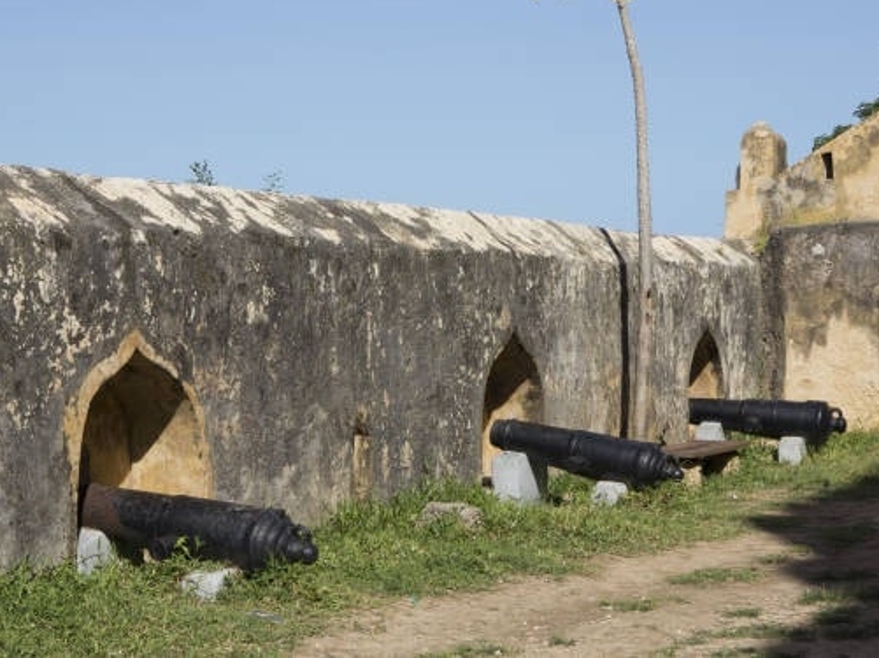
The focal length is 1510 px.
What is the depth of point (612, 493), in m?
11.258
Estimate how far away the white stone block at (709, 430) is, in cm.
1449.2
